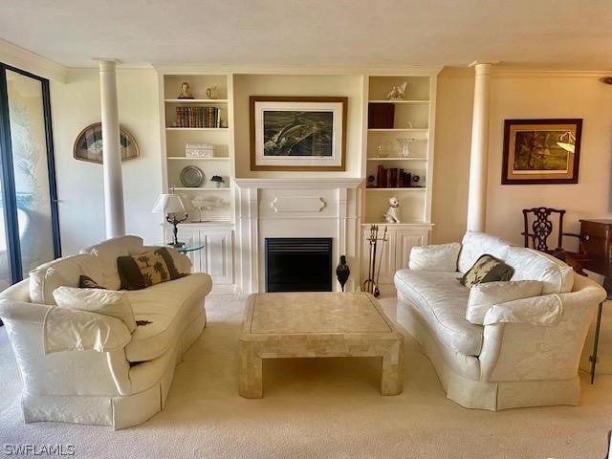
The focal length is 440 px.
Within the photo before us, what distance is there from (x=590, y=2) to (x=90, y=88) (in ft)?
15.6

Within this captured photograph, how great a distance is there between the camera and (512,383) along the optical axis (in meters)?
2.59

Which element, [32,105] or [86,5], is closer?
[86,5]

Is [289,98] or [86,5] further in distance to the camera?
[289,98]

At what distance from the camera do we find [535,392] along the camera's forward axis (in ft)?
8.59

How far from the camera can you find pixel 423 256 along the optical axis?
13.6 feet

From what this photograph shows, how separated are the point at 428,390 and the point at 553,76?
4.09m

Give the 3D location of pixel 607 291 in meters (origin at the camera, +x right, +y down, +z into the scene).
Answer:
(3.41, 0.70, 4.95)

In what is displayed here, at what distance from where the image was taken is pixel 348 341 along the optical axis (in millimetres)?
2705

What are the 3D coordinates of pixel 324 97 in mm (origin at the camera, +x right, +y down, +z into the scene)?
(214, -1516, 5016)

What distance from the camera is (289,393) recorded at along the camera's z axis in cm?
281

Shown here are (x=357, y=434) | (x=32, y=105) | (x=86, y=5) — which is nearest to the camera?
(x=357, y=434)

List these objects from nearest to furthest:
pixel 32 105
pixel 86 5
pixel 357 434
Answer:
1. pixel 357 434
2. pixel 86 5
3. pixel 32 105

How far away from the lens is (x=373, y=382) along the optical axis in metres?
2.97

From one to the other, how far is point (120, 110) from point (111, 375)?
11.4 ft

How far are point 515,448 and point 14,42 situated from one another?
15.7 feet

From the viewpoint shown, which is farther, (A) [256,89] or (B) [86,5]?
(A) [256,89]

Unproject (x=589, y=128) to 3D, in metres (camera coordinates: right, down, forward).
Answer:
(3.33, -1.18, 5.14)

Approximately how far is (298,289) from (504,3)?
3.36 meters

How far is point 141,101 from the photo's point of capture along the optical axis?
4.95 m

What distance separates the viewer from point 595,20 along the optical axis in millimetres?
3205

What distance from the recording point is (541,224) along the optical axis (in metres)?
5.11

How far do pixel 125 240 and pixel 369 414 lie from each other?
8.29 feet
